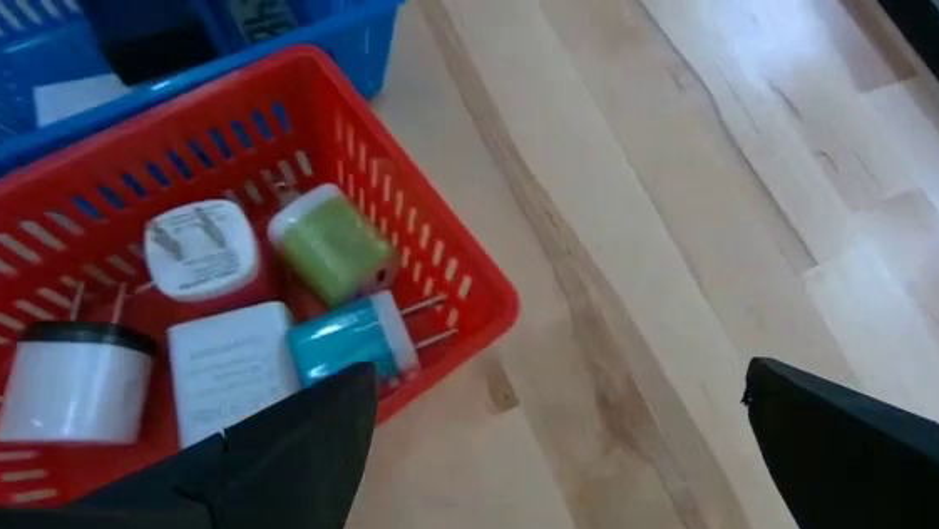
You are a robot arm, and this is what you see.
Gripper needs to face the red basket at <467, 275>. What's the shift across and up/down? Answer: left 2.8cm, then up 0.6cm
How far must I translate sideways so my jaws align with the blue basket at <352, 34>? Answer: left 7.0cm
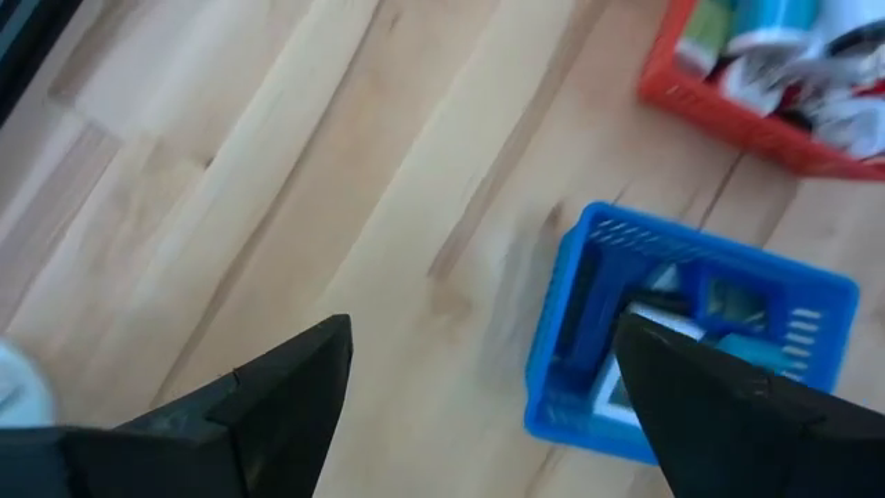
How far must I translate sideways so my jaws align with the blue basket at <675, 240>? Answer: right 10.4cm
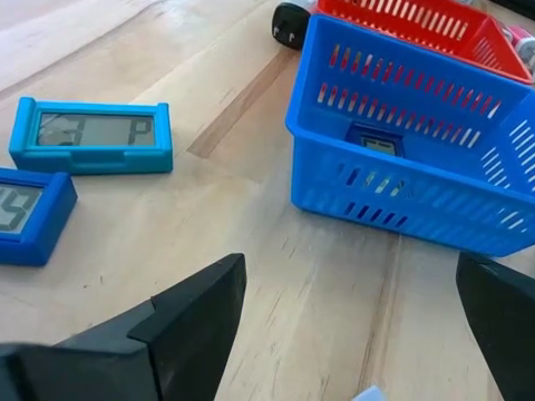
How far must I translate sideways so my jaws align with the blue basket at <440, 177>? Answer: right 3.9cm
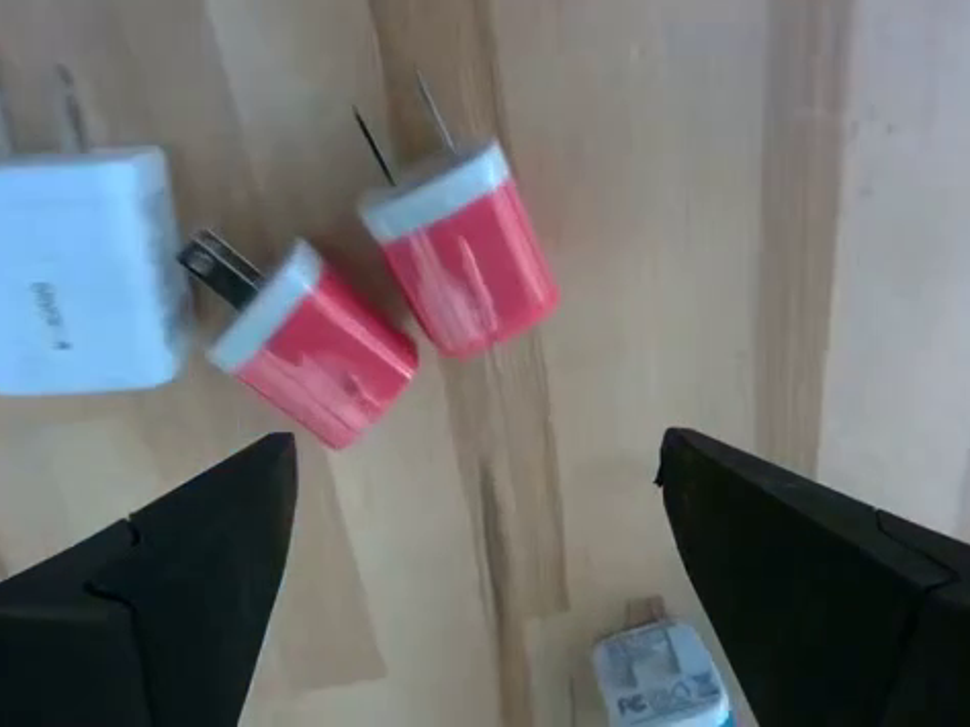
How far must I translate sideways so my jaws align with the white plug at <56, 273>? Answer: left 8.2cm
